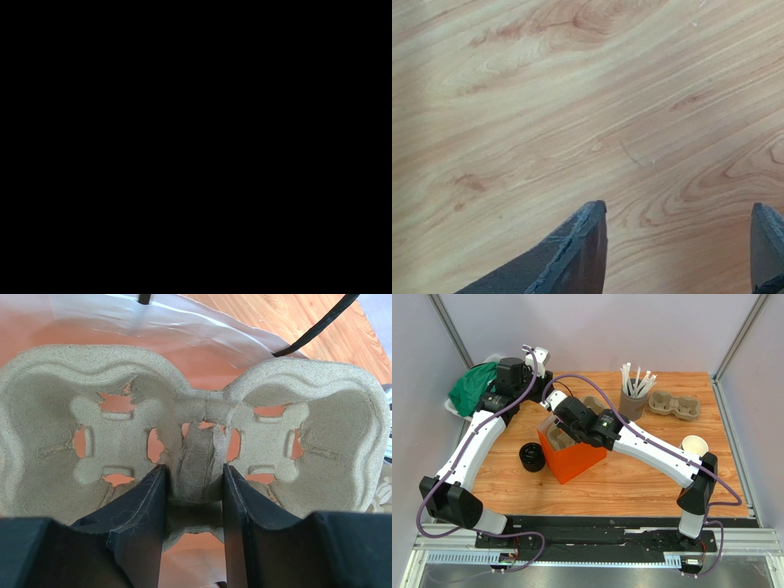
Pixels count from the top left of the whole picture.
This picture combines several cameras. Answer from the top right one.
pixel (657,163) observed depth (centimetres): 45
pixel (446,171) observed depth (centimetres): 47
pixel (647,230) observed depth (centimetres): 43
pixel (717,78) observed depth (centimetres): 45
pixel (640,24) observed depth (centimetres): 48
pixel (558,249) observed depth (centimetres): 11
